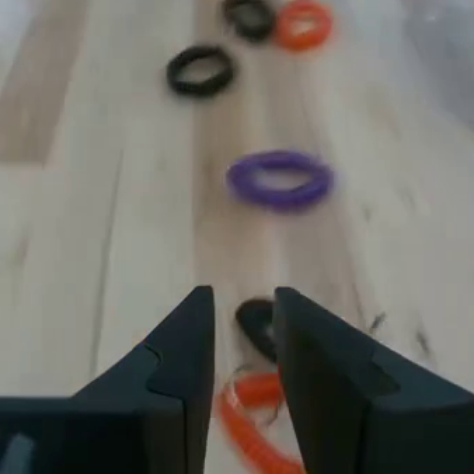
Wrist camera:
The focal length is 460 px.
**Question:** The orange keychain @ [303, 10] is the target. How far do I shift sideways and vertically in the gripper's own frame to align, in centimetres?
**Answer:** right 6.7 centimetres; up 8.8 centimetres

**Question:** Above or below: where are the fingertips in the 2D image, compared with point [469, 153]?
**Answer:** below

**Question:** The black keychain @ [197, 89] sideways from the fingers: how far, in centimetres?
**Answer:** left 1.5 centimetres

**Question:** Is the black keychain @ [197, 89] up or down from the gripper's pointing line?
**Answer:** up

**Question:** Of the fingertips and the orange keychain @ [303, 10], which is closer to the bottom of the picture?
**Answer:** the fingertips

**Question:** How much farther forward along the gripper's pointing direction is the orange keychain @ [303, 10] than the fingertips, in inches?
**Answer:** about 11.7 inches

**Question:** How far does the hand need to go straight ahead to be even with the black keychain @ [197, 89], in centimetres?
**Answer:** about 22.1 centimetres

